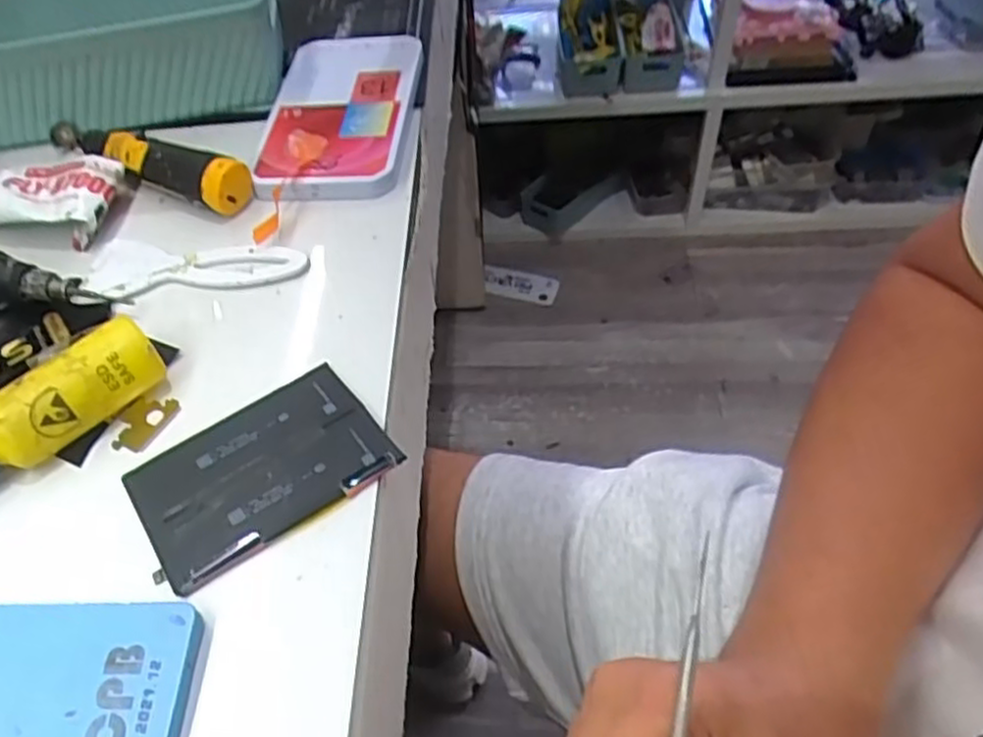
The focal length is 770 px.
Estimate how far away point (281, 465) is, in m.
0.33
